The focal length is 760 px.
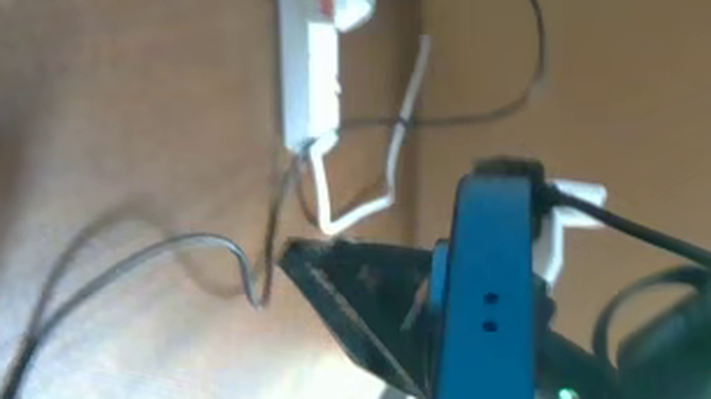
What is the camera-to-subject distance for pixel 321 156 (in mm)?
643

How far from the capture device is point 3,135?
1.146 feet

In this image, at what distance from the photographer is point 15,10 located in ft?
1.14

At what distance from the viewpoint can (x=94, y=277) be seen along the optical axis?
1.359ft

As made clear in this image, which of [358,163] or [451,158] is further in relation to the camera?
[451,158]

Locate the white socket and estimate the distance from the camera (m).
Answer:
(303, 8), 0.564 m

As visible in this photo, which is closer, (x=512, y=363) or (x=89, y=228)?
(x=512, y=363)

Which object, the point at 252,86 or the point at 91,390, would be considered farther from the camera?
the point at 252,86

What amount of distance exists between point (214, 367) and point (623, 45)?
60.2cm

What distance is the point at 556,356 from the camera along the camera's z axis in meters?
0.35

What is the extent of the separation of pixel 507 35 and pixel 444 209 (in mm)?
249

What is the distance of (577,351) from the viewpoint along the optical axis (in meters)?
0.35

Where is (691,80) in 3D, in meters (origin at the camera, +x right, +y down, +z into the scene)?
(0.398, -0.143, 0.843)

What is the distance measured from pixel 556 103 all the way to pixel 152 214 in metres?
0.60

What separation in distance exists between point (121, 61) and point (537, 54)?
608 mm

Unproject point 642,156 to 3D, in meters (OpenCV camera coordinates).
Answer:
(0.356, -0.053, 0.894)

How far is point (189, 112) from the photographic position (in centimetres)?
48.2

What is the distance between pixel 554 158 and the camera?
93.8 centimetres
